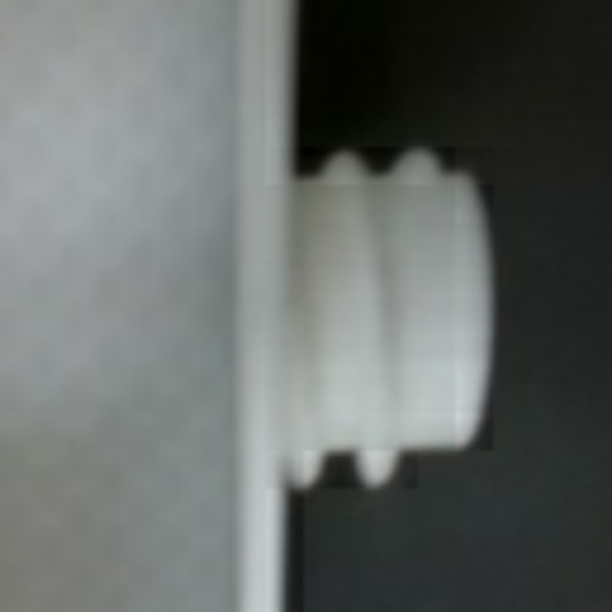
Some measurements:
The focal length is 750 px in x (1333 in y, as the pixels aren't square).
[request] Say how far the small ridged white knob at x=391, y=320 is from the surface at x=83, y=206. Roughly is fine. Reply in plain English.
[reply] Straight-line distance, the small ridged white knob at x=391, y=320 to the surface at x=83, y=206: 6 cm.
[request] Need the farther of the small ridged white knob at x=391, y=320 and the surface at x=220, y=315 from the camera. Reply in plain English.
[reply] Of the small ridged white knob at x=391, y=320 and the surface at x=220, y=315, the one with the larger depth is the surface at x=220, y=315.
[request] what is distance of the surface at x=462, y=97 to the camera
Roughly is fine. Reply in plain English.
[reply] The surface at x=462, y=97 appears at a camera distance of 13 cm.
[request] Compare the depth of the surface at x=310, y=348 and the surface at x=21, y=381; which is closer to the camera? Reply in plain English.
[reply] Looking at the surface at x=310, y=348 and the surface at x=21, y=381, what sits nearer the lens is the surface at x=310, y=348.
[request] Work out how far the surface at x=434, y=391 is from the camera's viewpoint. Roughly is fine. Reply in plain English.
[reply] The range from the camera to the surface at x=434, y=391 is 10 cm.
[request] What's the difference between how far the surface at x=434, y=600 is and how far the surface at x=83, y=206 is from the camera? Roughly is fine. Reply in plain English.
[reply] The additional distance from the camera to the surface at x=434, y=600, beyond the surface at x=83, y=206, is 2 cm.
